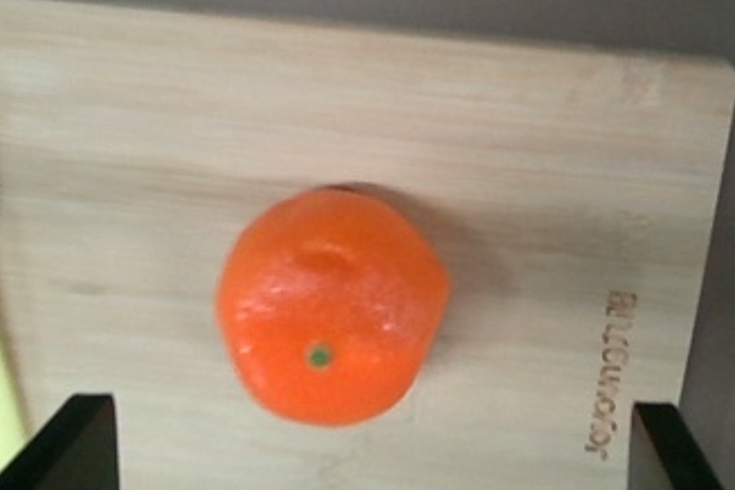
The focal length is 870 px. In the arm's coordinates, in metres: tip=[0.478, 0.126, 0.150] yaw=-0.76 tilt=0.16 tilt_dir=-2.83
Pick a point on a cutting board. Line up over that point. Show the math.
Cutting board: at (176, 178)
Spot straight below the gripper: (432, 200)
Gap right in the image ≈ -0.092 m
Gap up in the image ≈ 0.007 m
Image right, in the arm's axes = (cos(yaw), sin(yaw)) = (cos(-0.76), sin(-0.76)) = (0.725, -0.689)
Image up, in the arm's axes = (-sin(yaw), cos(yaw)) = (0.689, 0.725)
Move = gap right × image right + gap up × image up = -0.092 × (0.725, -0.689) + 0.007 × (0.689, 0.725) = (-0.062, 0.068) m
New position = tip + move = (0.478, 0.126) + (-0.062, 0.068) = (0.416, 0.194) m
Distance to move = √((-0.062)² + 0.068²) = 0.092 m
Lined up to begin with (within 0.02 m)? 0.092 ≥ 0.02, so no
